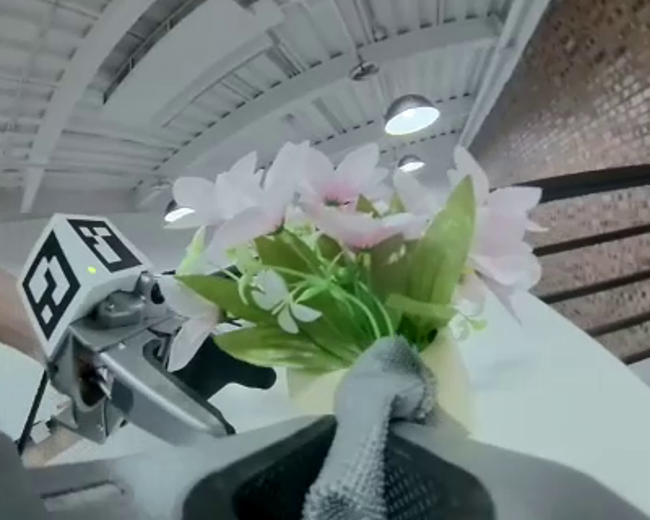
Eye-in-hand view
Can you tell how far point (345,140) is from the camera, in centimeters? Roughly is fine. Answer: About 446 cm.
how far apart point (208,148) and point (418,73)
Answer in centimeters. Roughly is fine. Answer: About 303 cm.
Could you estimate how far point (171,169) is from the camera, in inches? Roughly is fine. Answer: About 135 in.
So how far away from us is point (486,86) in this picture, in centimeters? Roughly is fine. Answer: About 252 cm.
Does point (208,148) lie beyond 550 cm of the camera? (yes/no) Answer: No.
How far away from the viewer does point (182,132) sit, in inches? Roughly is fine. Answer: About 116 in.
